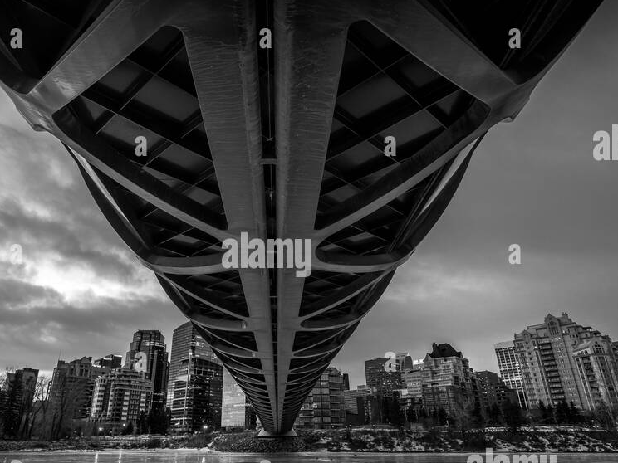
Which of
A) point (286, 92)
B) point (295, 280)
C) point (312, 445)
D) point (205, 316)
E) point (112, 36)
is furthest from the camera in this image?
point (312, 445)

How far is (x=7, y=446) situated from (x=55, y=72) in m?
53.1

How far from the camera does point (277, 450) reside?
38765 mm

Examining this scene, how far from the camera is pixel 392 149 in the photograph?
366 inches

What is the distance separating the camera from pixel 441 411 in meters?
71.5

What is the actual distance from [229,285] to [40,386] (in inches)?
3063

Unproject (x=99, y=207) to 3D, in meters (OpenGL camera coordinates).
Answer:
(-6.02, 0.65, -10.95)

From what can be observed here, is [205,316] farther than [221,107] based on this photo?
Yes

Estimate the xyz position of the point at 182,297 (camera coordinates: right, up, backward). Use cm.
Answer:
(-552, -288, -1633)

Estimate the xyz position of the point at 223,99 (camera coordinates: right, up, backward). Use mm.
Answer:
(-1334, 1920, -6234)

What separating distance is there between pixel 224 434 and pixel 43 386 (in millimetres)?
39625

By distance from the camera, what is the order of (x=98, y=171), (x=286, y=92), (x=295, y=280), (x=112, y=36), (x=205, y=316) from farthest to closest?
(x=205, y=316) > (x=295, y=280) > (x=98, y=171) > (x=286, y=92) > (x=112, y=36)

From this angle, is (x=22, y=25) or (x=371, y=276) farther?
(x=371, y=276)

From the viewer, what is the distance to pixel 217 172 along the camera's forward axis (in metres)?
7.67

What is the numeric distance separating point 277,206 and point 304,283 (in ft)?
17.3

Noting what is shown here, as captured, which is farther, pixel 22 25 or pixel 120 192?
pixel 120 192

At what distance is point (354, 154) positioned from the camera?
9.72 m

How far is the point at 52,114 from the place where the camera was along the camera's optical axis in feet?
20.7

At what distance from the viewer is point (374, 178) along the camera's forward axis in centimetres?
1034

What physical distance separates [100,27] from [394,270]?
455 inches

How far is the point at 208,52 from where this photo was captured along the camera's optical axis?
5.55 m

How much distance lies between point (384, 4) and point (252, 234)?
5885 millimetres

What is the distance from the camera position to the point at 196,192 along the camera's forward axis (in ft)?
33.1
